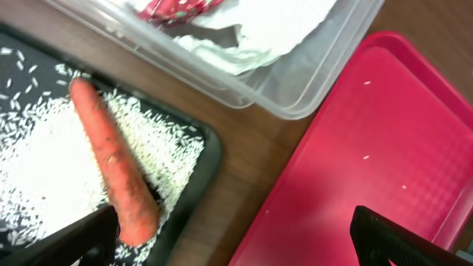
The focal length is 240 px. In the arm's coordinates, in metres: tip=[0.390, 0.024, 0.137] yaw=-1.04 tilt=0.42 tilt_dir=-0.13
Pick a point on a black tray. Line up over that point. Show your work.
Black tray: pixel (208, 165)
Spot straight below the gripper: (196, 150)
Offset right in the image ≈ 0.011 m
Offset up in the image ≈ -0.016 m
Image right, in the arm's axes = (cos(yaw), sin(yaw)) = (cos(-1.04), sin(-1.04)) = (0.506, -0.862)
Image up, in the arm's axes = (-sin(yaw), cos(yaw)) = (0.862, 0.506)
Move = offset right × image right + offset up × image up = 0.011 × (0.506, -0.862) + (-0.016) × (0.862, 0.506) = (-0.008, -0.018) m
New position = tip + move = (0.390, 0.024) + (-0.008, -0.018) = (0.382, 0.006) m
Distance to move = √((-0.008)² + (-0.018)²) = 0.01970 m
Lined up before the move (within 0.02 m)? 0.01970 < 0.02, so yes
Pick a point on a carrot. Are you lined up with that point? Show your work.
Carrot: pixel (130, 196)
Spot straight below the gripper: (196, 150)
Offset right in the image ≈ -0.057 m
Offset up in the image ≈ -0.029 m
Image right, in the arm's axes = (cos(yaw), sin(yaw)) = (cos(-1.04), sin(-1.04)) = (0.506, -0.862)
Image up, in the arm's axes = (-sin(yaw), cos(yaw)) = (0.862, 0.506)
Move = offset right × image right + offset up × image up = -0.057 × (0.506, -0.862) + (-0.029) × (0.862, 0.506) = (-0.054, 0.034) m
New position = tip + move = (0.390, 0.024) + (-0.054, 0.034) = (0.336, 0.058) m
Distance to move = √((-0.054)² + 0.034²) = 0.064 m
Lined up (within 0.02 m)? 0.064 ≥ 0.02, so no
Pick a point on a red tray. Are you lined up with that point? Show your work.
Red tray: pixel (381, 158)
Spot straight below the gripper: (196, 150)
Offset right in the image ≈ 0.229 m
Offset up in the image ≈ -0.022 m
Image right, in the arm's axes = (cos(yaw), sin(yaw)) = (cos(-1.04), sin(-1.04)) = (0.506, -0.862)
Image up, in the arm's axes = (-sin(yaw), cos(yaw)) = (0.862, 0.506)
Move = offset right × image right + offset up × image up = 0.229 × (0.506, -0.862) + (-0.022) × (0.862, 0.506) = (0.097, -0.209) m
New position = tip + move = (0.390, 0.024) + (0.097, -0.209) = (0.487, -0.185) m
Distance to move = √(0.097² + (-0.209)²) = 0.230 m
Lined up (within 0.02 m)? 0.230 ≥ 0.02, so no
